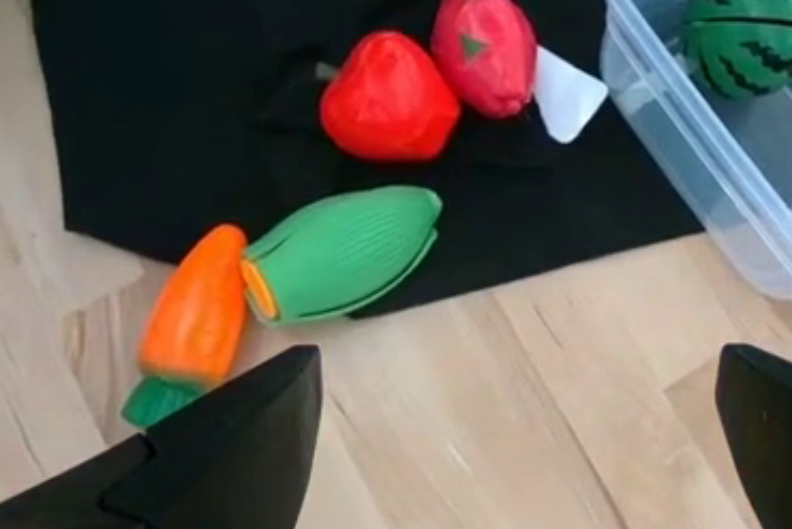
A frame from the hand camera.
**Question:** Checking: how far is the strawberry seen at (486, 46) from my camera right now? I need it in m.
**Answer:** approx. 0.304 m

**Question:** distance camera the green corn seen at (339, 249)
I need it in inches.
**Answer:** approx. 11.0 in

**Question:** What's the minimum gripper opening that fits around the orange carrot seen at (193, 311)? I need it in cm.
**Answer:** approx. 3.7 cm

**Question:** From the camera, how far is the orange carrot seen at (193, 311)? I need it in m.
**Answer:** approx. 0.285 m

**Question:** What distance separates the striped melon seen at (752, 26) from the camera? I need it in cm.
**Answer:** approx. 29.5 cm

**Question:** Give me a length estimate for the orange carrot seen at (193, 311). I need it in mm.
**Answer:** approx. 67 mm

